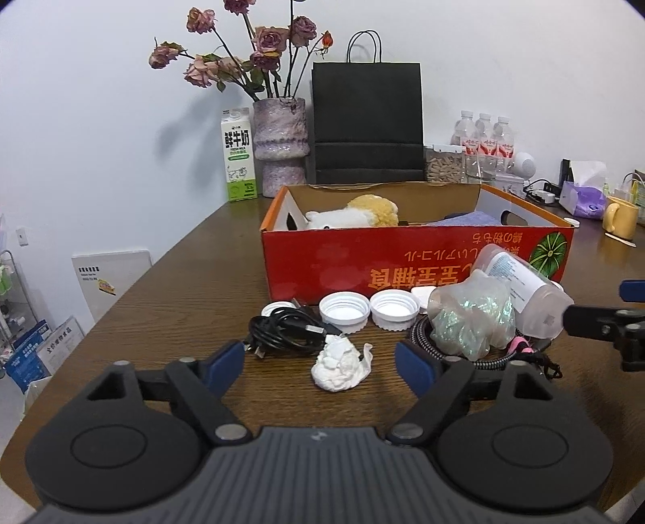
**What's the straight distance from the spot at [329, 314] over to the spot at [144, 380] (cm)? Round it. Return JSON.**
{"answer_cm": 16}

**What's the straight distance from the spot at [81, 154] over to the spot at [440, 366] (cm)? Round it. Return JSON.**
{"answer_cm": 117}

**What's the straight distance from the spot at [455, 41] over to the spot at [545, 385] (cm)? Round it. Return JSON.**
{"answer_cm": 90}

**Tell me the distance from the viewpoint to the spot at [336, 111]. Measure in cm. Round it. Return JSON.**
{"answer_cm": 62}

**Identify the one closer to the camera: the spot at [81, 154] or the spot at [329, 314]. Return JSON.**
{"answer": "spot at [329, 314]"}

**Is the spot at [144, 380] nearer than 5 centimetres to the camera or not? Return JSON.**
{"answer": false}

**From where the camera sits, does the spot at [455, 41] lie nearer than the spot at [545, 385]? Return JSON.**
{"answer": false}

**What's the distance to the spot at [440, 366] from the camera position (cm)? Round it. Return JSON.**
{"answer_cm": 10}

